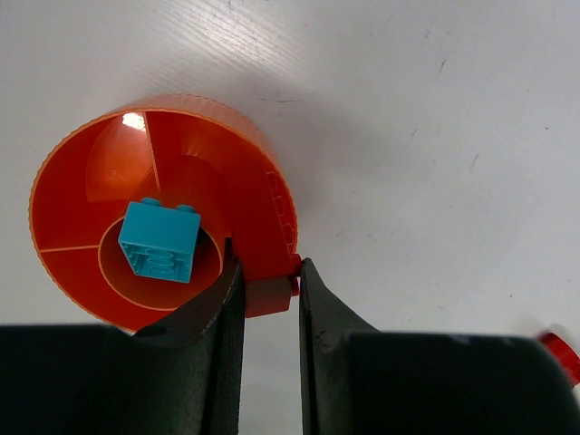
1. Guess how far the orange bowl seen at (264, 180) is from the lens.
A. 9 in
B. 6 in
B. 6 in
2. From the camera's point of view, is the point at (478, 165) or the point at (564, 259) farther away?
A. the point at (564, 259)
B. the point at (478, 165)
A. the point at (564, 259)
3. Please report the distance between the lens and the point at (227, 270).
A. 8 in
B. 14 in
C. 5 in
C. 5 in
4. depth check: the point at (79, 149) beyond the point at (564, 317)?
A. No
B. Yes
A. No
